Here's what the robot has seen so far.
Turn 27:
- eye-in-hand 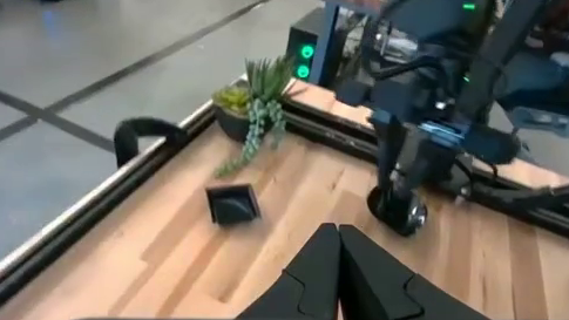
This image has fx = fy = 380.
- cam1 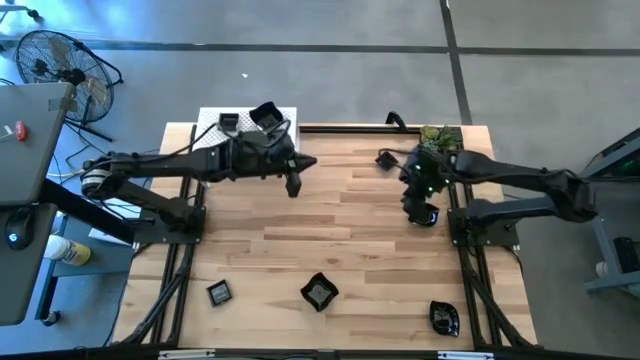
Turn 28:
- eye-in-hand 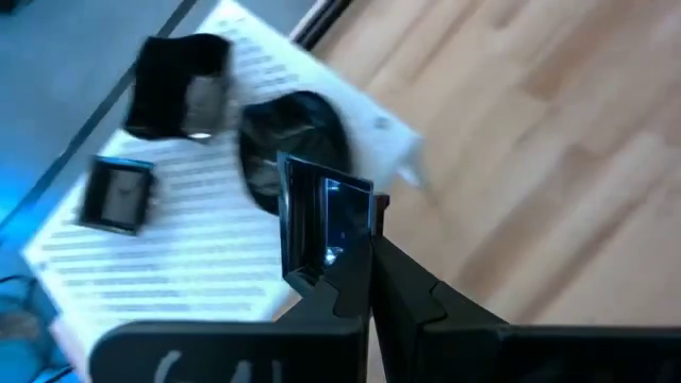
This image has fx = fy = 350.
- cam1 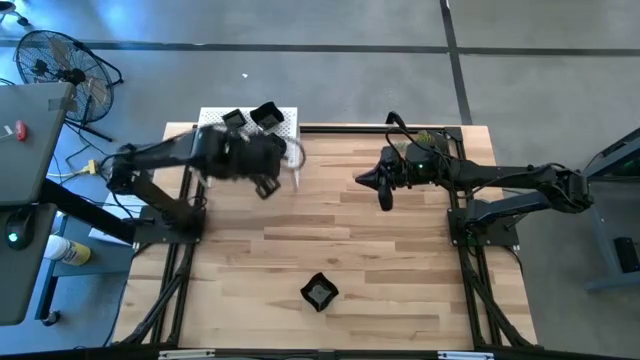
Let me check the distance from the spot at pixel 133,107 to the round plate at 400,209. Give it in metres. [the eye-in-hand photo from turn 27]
approximately 1.99 m
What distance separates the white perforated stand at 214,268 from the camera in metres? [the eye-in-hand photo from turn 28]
approximately 0.27 m
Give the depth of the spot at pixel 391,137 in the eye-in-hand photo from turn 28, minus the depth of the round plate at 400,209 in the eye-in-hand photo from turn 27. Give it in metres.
-0.25 m
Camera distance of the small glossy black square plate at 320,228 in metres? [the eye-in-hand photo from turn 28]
approximately 0.14 m
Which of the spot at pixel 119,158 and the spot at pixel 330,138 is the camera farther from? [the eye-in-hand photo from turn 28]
the spot at pixel 119,158
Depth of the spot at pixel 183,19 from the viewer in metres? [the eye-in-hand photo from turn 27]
approximately 3.26 m
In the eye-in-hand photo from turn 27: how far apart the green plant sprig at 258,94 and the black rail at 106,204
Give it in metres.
approximately 0.26 m
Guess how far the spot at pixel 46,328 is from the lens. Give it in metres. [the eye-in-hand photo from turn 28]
approximately 1.50 m
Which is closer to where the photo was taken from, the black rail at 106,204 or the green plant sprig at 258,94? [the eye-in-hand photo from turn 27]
the black rail
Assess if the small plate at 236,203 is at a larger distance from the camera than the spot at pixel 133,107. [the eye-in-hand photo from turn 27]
no
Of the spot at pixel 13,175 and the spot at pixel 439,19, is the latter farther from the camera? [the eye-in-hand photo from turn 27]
no
